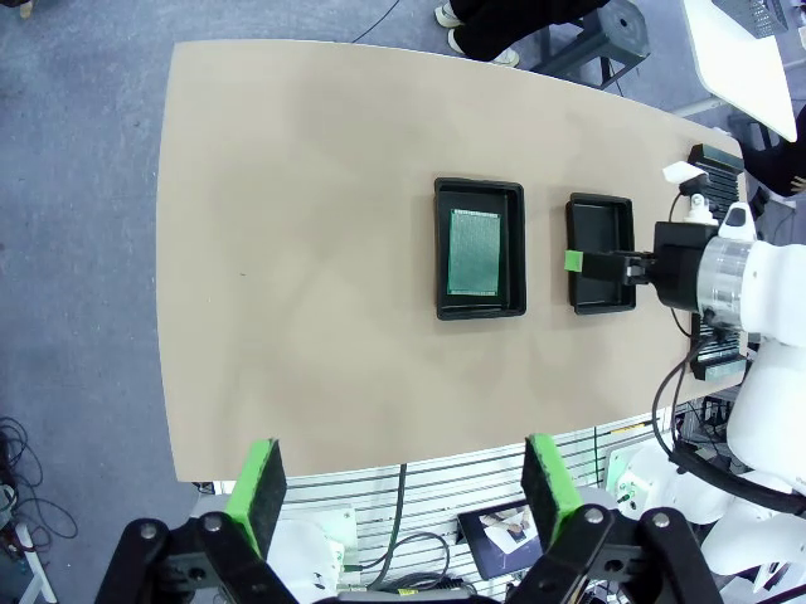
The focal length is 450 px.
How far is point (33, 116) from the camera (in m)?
1.08
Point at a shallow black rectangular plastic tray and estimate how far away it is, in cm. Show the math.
Position in the image: (455, 194)
Edge pixels: (438, 249), (525, 248)
Size in the image = sqrt((525 - 438)^2 + (249 - 248)^2) = 87 px
True size ≈ 12.7 cm
Distance from the camera = focal length * true size / size in the image = 450 * 12.7 / 87 = 65.7 cm
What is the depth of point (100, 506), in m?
1.26
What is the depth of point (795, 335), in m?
0.27
